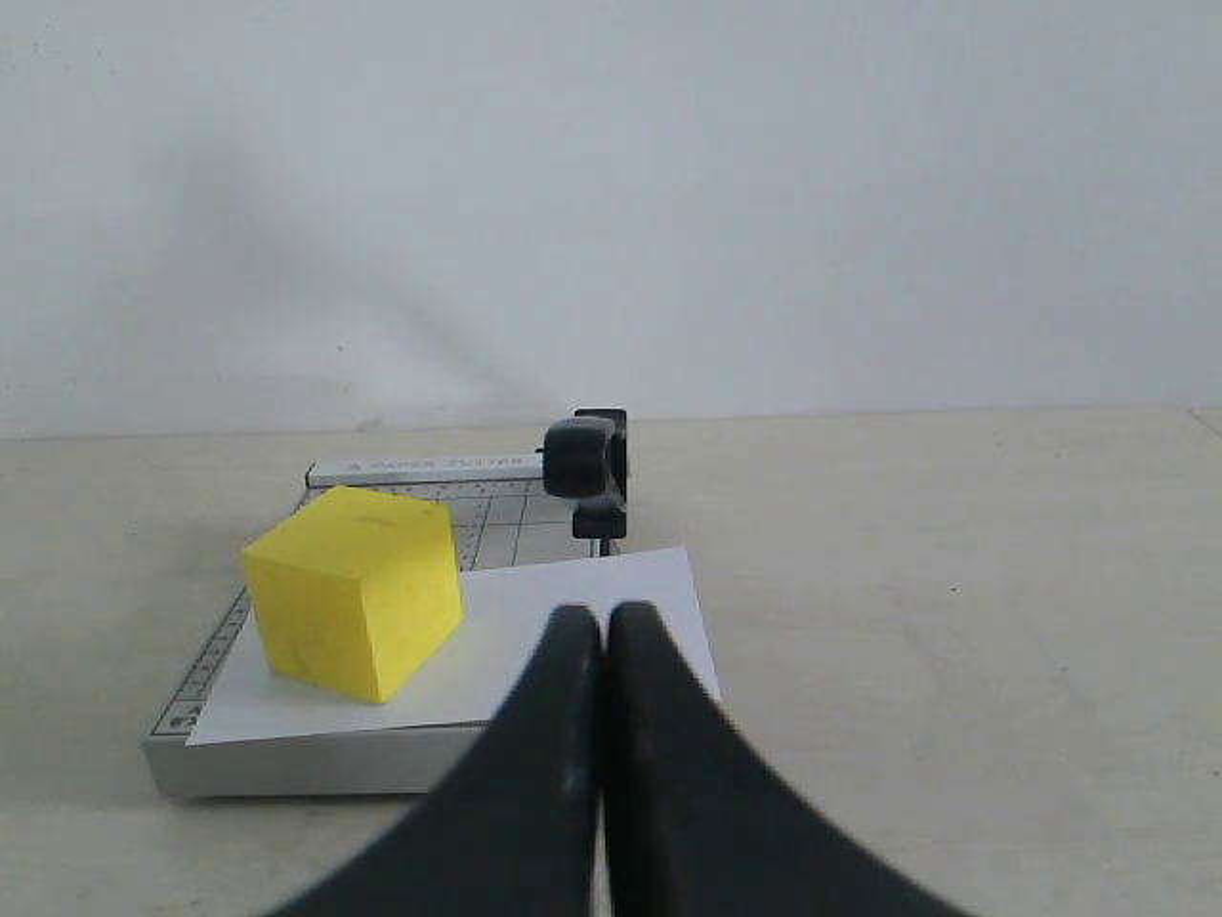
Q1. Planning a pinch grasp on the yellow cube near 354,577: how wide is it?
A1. 8.7 cm

